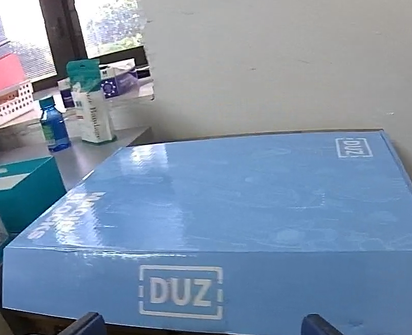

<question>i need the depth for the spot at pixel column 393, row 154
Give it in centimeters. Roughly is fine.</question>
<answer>34 cm.</answer>
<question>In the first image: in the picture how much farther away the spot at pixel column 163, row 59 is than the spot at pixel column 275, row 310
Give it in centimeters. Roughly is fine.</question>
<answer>44 cm.</answer>
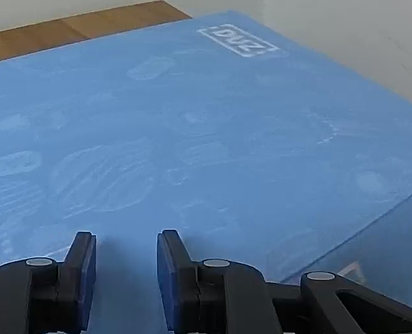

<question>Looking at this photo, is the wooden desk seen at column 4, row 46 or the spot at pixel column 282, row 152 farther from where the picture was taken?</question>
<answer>The wooden desk seen at column 4, row 46.</answer>
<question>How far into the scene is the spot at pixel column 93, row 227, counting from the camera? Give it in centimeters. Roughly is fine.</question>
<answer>19 cm.</answer>
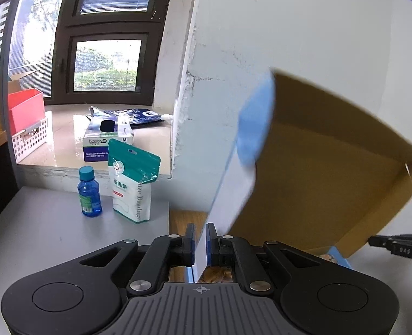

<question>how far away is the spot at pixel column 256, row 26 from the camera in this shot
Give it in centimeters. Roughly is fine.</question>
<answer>33 cm.</answer>
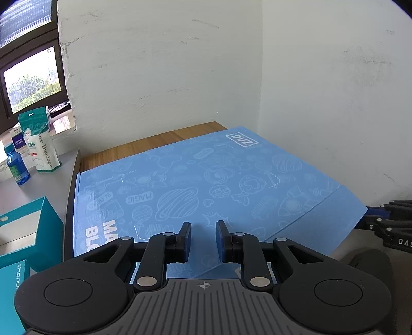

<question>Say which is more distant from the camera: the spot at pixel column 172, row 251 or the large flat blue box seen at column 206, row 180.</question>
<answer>The large flat blue box seen at column 206, row 180.</answer>
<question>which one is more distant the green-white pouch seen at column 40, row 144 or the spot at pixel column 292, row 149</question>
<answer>The spot at pixel column 292, row 149.</answer>
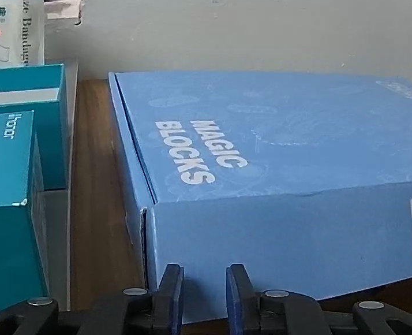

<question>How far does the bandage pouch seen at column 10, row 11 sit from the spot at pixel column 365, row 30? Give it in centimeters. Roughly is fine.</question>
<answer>53 cm.</answer>
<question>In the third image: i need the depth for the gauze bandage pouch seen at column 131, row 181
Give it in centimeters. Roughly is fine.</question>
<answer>34 cm.</answer>
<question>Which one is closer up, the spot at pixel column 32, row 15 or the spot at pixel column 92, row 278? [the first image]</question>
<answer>The spot at pixel column 92, row 278.</answer>
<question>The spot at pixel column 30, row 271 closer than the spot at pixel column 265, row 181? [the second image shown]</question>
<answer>Yes.</answer>
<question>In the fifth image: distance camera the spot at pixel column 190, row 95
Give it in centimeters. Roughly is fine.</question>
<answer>32 cm.</answer>
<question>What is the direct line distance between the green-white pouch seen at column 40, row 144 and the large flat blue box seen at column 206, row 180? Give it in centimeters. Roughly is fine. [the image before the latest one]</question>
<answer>35 cm.</answer>
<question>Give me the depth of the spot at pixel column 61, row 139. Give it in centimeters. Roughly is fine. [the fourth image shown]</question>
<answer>40 cm.</answer>
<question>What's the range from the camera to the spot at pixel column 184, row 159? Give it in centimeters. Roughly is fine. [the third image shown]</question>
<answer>45 cm.</answer>
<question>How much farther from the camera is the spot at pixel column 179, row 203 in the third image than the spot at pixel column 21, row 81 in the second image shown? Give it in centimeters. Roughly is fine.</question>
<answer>21 cm.</answer>
